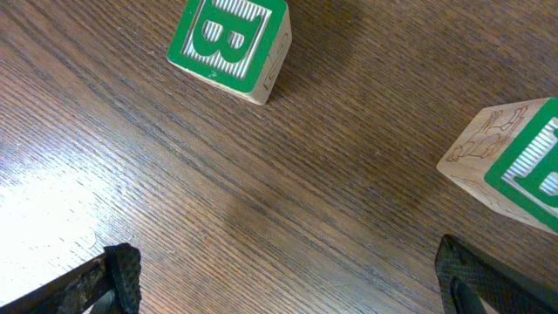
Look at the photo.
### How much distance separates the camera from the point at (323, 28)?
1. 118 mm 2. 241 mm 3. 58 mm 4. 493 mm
1

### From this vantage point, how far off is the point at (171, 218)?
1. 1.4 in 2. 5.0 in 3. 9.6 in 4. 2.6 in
2

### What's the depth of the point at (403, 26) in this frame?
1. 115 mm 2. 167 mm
1

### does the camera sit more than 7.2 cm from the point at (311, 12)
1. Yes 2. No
1

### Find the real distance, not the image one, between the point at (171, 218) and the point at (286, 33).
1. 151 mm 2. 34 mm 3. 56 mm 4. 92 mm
4

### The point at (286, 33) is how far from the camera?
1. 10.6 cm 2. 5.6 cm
1

